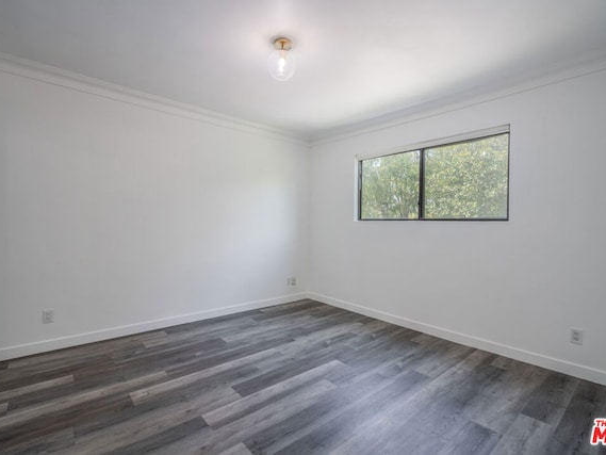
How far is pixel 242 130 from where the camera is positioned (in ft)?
13.1

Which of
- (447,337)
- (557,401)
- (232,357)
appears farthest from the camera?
(447,337)

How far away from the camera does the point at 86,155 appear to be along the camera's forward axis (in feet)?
9.46

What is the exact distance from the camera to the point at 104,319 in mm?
2997

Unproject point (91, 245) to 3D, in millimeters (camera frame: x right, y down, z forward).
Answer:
(-2063, 177, 2911)

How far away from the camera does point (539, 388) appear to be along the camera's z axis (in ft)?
7.26

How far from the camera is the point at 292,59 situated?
2.26 metres

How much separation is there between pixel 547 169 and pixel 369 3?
2.01 m

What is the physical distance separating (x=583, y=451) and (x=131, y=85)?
435cm

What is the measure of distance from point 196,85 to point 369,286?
10.0ft

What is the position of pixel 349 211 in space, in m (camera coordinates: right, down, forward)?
(0.66, -0.22, 4.22)

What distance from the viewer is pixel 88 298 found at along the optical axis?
2.90m

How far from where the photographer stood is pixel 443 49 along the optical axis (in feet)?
7.53

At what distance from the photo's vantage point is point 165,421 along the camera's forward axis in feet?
5.87

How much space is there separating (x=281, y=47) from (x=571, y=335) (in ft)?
10.5

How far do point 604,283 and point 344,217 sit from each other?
2.68 metres

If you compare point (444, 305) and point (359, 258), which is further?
point (359, 258)

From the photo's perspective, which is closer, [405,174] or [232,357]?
[232,357]

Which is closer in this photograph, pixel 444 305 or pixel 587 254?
pixel 587 254

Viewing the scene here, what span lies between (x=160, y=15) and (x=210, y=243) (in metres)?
2.38

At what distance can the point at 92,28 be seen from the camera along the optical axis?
2092 millimetres

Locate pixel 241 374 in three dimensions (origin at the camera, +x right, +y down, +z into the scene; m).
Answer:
(-0.49, 1.16, 2.37)

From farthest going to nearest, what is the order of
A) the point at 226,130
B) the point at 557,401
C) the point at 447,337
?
the point at 226,130
the point at 447,337
the point at 557,401
